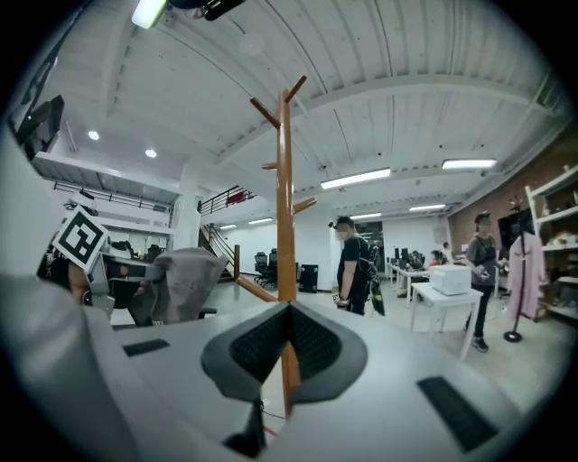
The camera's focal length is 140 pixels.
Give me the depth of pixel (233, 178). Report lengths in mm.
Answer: 2295
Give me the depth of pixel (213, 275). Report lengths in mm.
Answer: 217
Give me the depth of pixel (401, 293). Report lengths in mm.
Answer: 2705
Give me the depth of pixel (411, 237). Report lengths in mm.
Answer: 3911
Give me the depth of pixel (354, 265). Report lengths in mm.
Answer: 1087
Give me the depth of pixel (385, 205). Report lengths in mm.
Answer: 3800
